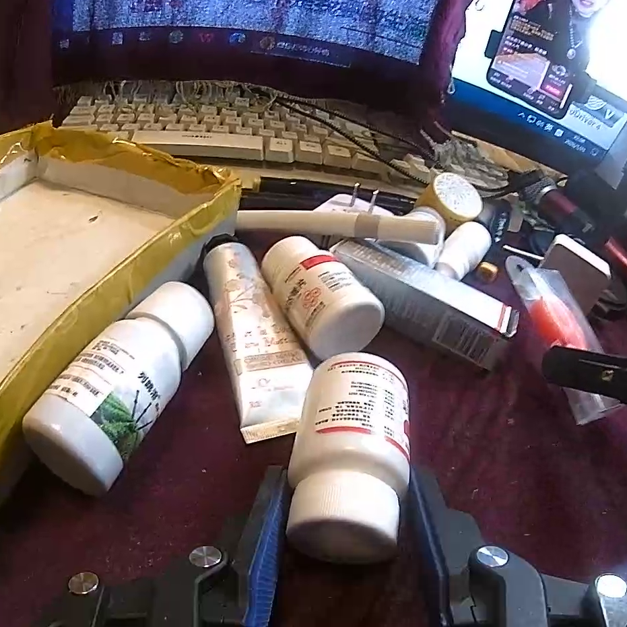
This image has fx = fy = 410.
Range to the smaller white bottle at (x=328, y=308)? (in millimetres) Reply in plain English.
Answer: Seen from the camera, the smaller white bottle at (x=328, y=308) lies at a depth of 157 millimetres.
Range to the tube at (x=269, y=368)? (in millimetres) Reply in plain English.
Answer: Seen from the camera, the tube at (x=269, y=368) lies at a depth of 155 millimetres.
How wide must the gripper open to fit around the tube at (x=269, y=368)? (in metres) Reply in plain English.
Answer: From the image, the width of the tube at (x=269, y=368) is estimated at 0.029 metres.
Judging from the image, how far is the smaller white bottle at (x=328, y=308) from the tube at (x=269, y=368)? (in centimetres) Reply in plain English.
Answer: As the crow flies, the smaller white bottle at (x=328, y=308) to the tube at (x=269, y=368) is 3.2 centimetres.
